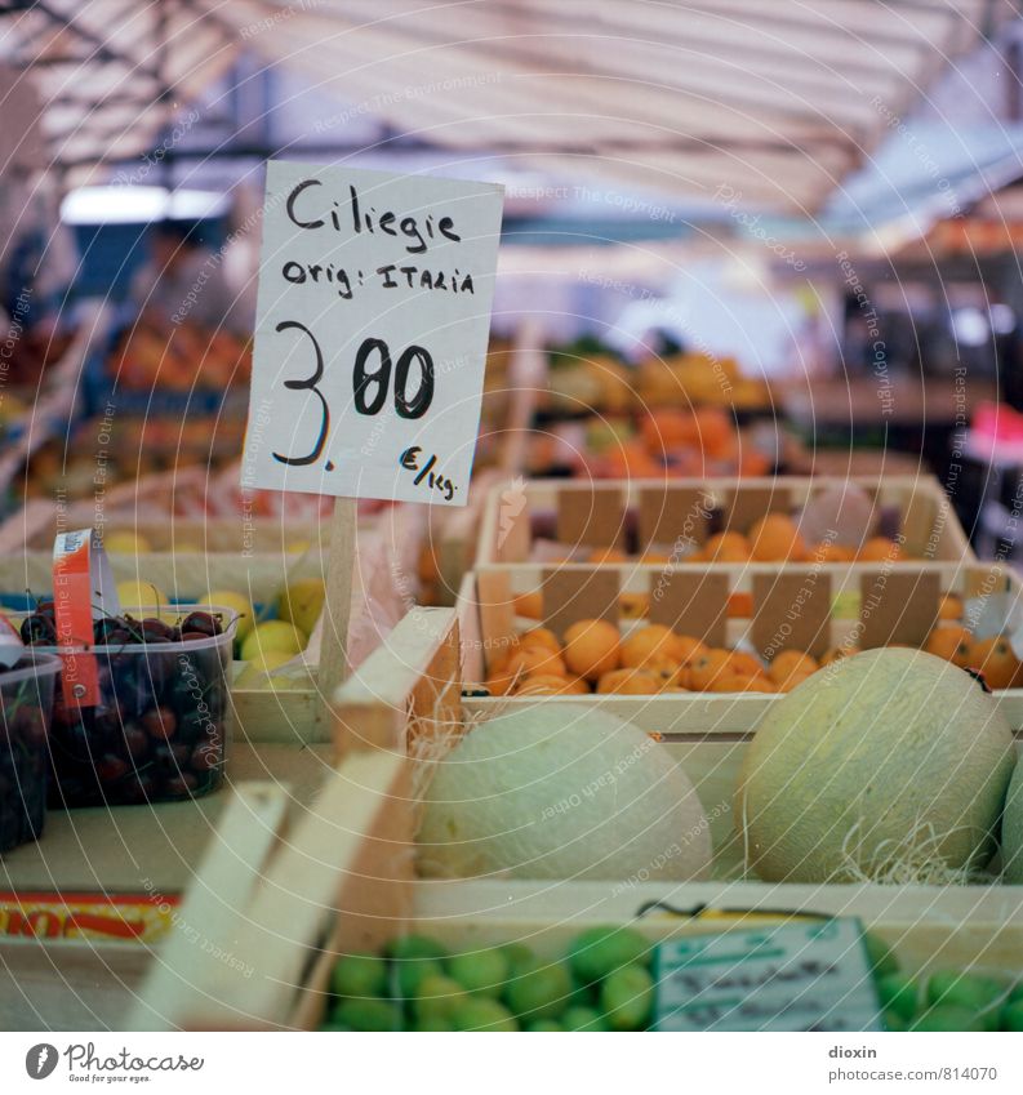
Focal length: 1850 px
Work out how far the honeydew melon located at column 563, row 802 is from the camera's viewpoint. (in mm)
approx. 1003 mm

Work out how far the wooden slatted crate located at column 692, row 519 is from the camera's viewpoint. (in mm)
approx. 1886 mm

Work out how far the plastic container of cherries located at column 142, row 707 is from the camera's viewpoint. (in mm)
approx. 1064 mm

